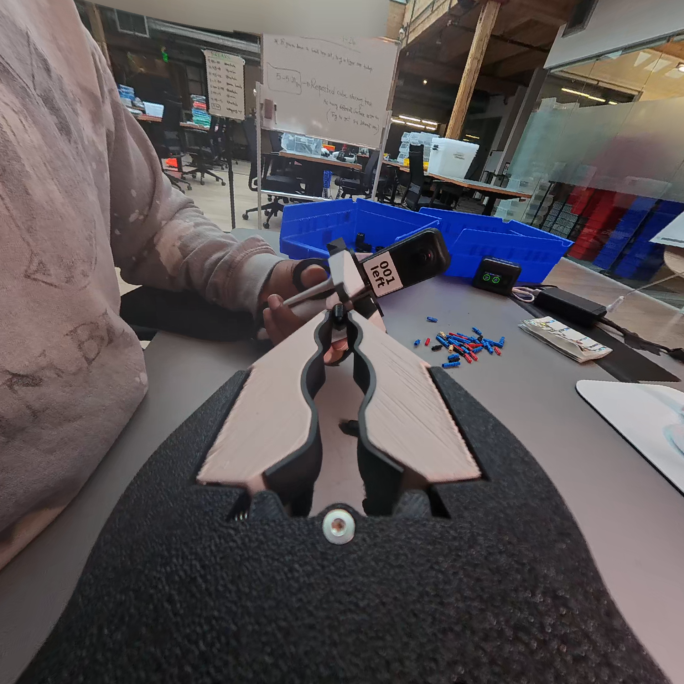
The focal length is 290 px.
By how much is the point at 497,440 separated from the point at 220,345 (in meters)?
0.305

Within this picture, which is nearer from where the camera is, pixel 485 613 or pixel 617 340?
pixel 485 613

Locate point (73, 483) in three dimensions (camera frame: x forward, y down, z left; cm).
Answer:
(17.1, 8.4, 16.0)

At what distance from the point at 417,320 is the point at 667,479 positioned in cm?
29.7

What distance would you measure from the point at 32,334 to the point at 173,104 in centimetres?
487.0

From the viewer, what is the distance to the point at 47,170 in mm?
164

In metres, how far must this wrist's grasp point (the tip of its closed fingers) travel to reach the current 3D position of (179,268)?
0.281

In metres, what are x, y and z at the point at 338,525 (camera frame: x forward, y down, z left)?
(0.053, 0.034, 0.001)

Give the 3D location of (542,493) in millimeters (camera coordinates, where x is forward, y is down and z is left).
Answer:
(61, 32, -43)

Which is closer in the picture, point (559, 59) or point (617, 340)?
point (617, 340)

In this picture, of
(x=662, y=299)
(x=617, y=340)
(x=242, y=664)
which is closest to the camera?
(x=242, y=664)

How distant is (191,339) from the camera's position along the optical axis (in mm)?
322

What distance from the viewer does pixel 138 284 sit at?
1.220 ft

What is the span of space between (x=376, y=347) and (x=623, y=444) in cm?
33.6

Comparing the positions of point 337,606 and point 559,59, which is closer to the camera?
point 337,606

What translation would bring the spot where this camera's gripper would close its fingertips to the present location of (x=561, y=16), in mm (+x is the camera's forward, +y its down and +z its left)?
(4120, -4826, -3270)

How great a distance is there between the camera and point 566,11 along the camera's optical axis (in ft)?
13.918

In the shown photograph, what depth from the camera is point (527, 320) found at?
0.474m

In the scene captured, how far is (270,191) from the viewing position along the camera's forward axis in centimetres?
234.4

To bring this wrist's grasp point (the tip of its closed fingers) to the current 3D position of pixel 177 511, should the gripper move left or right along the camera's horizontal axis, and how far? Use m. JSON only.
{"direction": "left", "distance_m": 0.033}

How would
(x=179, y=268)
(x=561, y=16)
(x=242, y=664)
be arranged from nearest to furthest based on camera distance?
(x=242, y=664)
(x=179, y=268)
(x=561, y=16)

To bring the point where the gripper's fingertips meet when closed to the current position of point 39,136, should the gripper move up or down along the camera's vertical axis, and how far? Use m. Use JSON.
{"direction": "up", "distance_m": 0.101}

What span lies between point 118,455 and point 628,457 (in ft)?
1.425

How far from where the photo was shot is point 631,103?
3.591 meters

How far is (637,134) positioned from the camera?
3.494m

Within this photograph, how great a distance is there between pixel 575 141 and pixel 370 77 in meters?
4.153

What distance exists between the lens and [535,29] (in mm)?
4773
